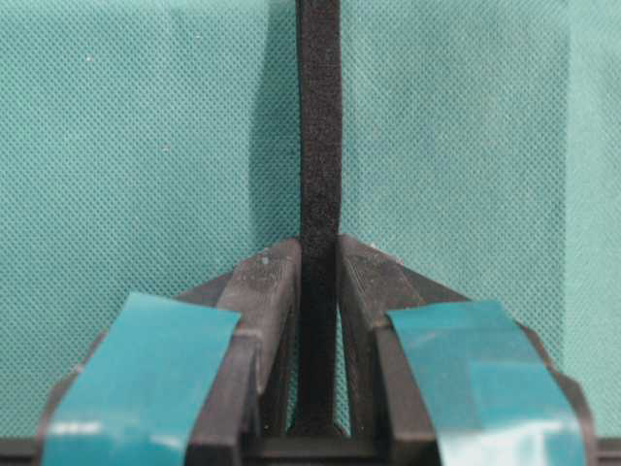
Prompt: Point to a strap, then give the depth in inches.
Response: (319, 116), 6 in

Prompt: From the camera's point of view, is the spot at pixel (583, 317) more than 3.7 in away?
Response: Yes.

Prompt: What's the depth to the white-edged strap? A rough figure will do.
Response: Not in frame.

